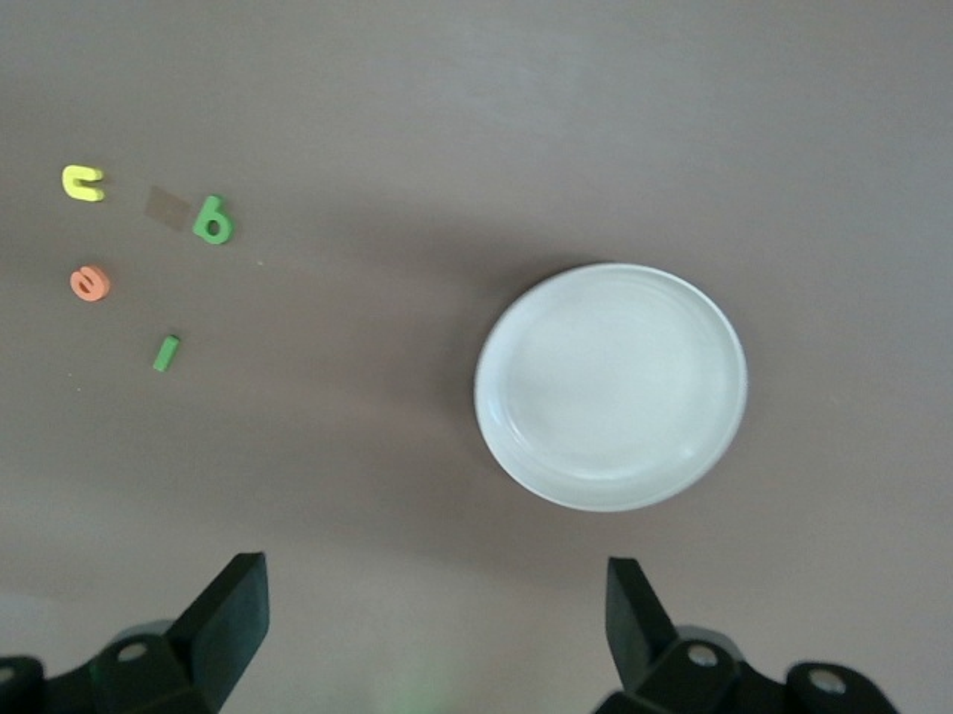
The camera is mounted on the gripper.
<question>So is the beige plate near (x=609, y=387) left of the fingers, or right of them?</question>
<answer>right</answer>
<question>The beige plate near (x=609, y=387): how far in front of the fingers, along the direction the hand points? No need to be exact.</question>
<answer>28 centimeters</answer>
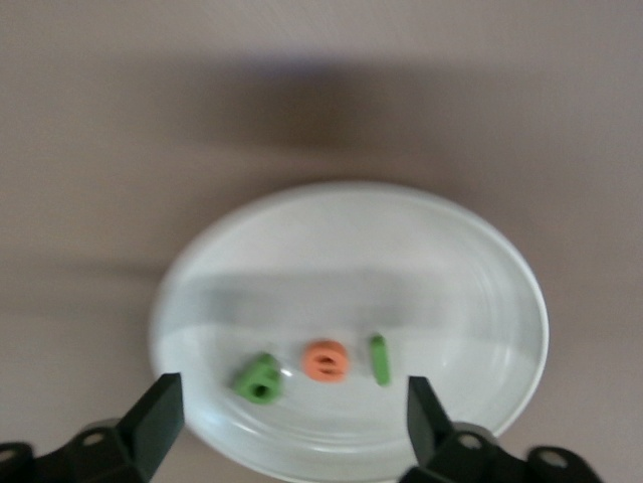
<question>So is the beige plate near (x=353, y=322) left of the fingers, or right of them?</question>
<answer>right</answer>
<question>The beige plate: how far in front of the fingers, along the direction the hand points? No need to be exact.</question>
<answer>5 centimeters</answer>
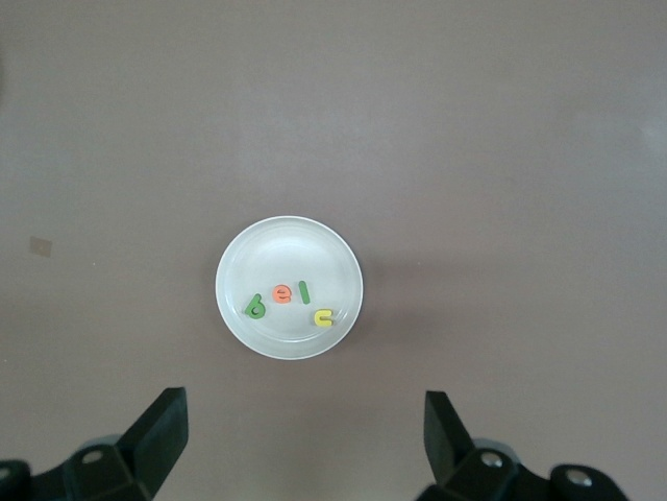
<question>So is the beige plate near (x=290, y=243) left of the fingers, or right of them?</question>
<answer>left</answer>
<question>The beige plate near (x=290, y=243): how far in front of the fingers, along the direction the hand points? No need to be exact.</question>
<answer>40 centimeters</answer>
